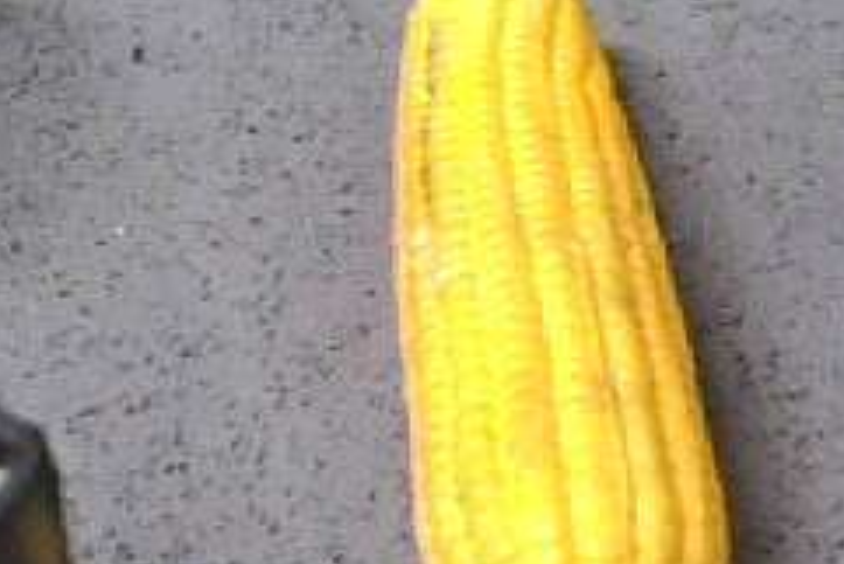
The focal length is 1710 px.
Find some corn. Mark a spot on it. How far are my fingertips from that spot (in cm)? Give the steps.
Where the fingertips would meet: at (510, 534), depth ≈ 11.7 cm
Corn: at (562, 446), depth ≈ 26.6 cm
Ahead = object depth − fingertip depth = 26.6 − 11.7 = 14.9 cm
Right of the fingertips ≈ 0.9 cm
Down from the fingertips ≈ 2.7 cm
Total distance = √(ahead² + right² + down²) = √(14.9² + 0.9² + 2.7²) = 15.2 cm
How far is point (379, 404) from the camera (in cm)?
33.1
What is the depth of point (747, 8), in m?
0.406
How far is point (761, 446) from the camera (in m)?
0.319
